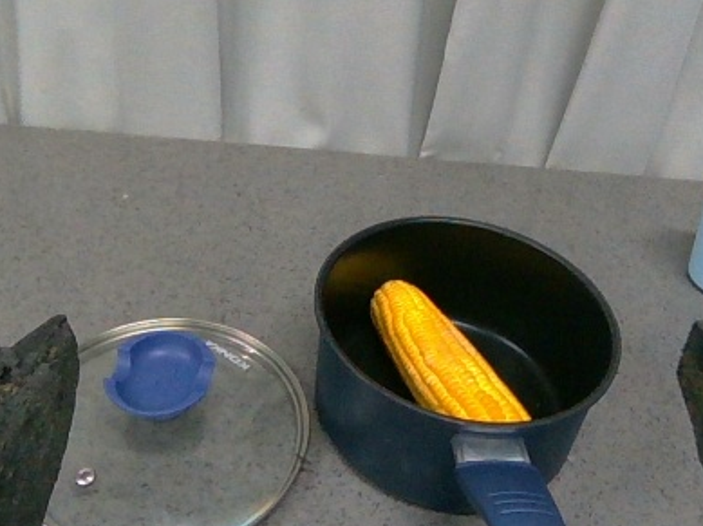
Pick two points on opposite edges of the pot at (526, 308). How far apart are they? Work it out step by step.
Actual size ≈ 14.1 cm
Edges: (318, 413), (576, 432)
Size in the image = √((576 − 318)² + (432 − 413)²) = 259 px
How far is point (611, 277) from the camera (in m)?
0.58
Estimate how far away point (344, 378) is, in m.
0.38
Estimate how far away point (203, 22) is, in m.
0.65
